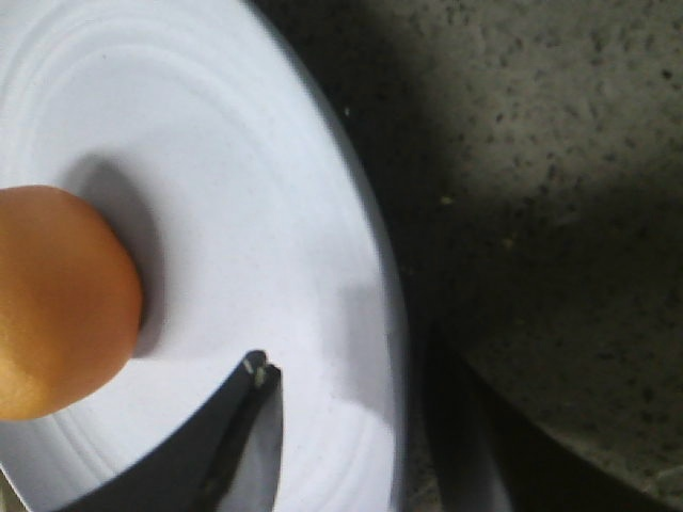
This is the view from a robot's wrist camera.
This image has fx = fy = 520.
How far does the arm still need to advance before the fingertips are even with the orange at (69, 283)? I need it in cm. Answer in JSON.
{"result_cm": 3.8}

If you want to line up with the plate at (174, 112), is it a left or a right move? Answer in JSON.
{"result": "left"}

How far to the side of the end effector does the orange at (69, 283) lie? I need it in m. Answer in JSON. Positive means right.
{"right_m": -0.079}

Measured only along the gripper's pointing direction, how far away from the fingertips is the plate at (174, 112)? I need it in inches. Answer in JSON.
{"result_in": 2.3}

